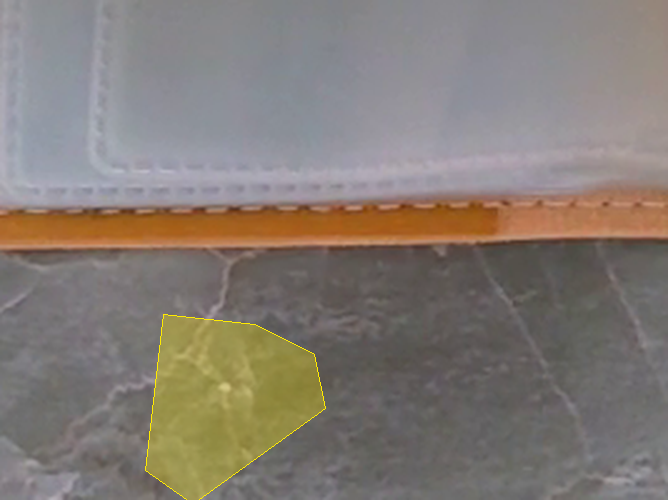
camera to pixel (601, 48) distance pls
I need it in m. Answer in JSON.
{"result_m": 0.080}
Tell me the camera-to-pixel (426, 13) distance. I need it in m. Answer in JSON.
{"result_m": 0.082}
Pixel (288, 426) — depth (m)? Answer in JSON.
{"result_m": 0.089}
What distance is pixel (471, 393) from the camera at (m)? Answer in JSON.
{"result_m": 0.089}
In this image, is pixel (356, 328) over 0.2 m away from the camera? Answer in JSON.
{"result": false}
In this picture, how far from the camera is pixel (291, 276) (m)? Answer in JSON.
{"result_m": 0.090}
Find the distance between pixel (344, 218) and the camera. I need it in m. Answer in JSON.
{"result_m": 0.086}
